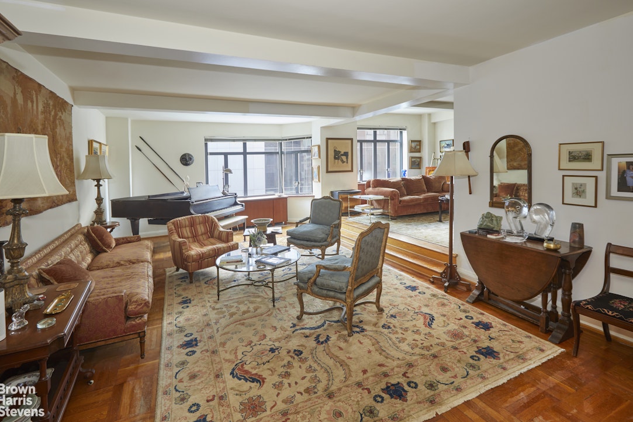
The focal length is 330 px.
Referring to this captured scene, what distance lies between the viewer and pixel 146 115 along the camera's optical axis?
628 cm

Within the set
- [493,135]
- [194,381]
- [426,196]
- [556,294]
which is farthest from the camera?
[426,196]

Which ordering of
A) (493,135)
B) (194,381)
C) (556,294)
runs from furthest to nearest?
(493,135) → (556,294) → (194,381)

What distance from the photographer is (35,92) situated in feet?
9.80

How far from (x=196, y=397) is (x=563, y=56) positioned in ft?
13.0

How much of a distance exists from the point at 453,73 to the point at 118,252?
14.4 feet

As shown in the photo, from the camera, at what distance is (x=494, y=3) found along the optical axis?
2.30 meters

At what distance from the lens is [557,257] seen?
2.60m

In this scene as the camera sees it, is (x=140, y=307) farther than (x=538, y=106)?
No

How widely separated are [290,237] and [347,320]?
2600mm

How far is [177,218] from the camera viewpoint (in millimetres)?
4758

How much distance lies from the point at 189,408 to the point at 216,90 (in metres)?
3.87

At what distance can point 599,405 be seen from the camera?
6.48ft

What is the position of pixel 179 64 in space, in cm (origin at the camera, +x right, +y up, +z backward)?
(-140, 150, -343)

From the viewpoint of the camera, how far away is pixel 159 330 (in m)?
3.05

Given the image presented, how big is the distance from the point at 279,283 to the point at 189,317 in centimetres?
117

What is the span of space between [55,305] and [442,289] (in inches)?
140

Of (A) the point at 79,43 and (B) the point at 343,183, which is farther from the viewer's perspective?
(B) the point at 343,183

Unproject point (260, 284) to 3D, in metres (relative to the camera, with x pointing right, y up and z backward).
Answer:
(-0.68, -0.89, -4.07)

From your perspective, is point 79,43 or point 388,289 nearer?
point 79,43

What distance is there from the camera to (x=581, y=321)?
300cm

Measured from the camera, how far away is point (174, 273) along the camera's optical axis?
4633mm

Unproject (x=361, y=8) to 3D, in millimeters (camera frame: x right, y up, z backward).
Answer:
(311, 1398, -2307)
